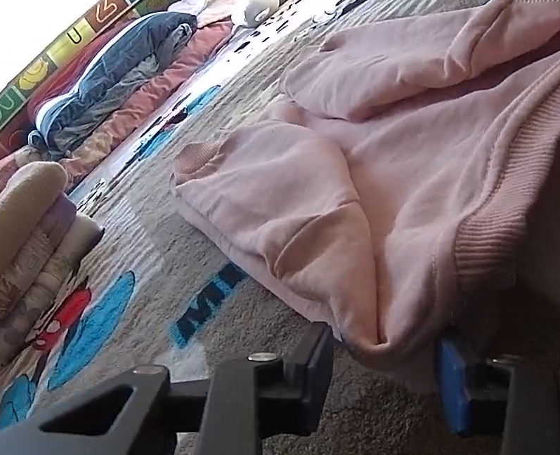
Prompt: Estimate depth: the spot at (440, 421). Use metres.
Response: The spot at (440, 421) sits 0.142 m from the camera.

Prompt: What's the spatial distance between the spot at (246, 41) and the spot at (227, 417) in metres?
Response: The vector from the spot at (246, 41) to the spot at (227, 417) has a length of 1.028 m.

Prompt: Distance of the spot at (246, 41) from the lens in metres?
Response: The estimated depth of the spot at (246, 41) from the camera is 1.025 m.

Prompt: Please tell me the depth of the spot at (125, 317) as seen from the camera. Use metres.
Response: The distance from the camera to the spot at (125, 317) is 0.340 m.

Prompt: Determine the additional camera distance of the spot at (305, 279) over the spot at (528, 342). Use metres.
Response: The depth gap between the spot at (528, 342) and the farther spot at (305, 279) is 0.030 m.

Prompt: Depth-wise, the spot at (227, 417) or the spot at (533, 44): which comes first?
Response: Between the spot at (227, 417) and the spot at (533, 44), the lens is nearest to the spot at (227, 417).

